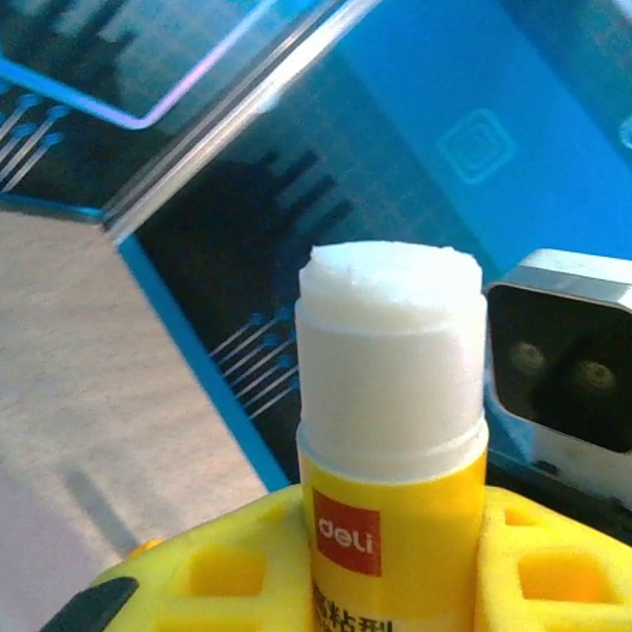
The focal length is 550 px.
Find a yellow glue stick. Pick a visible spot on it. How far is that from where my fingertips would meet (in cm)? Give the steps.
Where the fingertips would meet: at (393, 524), depth ≈ 9.3 cm
Yellow glue stick: at (391, 315), depth ≈ 5.8 cm
Forward = object depth − fingertip depth = 5.8 − 9.3 = -3.5 cm
Right of the fingertips ≈ -0.1 cm
Down from the fingertips ≈ -3.5 cm
Distance = √(forward² + right² + down²) = √((-3.5)² + (-0.1)² + (-3.5)²) = 5.0 cm
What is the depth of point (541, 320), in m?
0.133
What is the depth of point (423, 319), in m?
0.059
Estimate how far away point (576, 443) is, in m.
0.161
